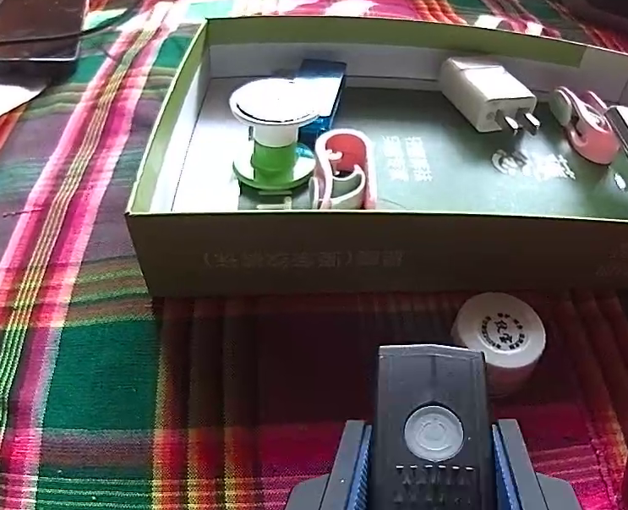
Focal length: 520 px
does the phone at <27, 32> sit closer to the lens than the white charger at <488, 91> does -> no
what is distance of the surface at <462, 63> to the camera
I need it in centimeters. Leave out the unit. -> 24.0
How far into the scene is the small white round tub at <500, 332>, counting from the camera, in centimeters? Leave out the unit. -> 13.8
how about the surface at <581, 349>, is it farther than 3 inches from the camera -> yes
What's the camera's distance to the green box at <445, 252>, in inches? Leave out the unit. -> 6.0
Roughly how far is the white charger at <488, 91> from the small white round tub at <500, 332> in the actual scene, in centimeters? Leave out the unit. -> 13.2
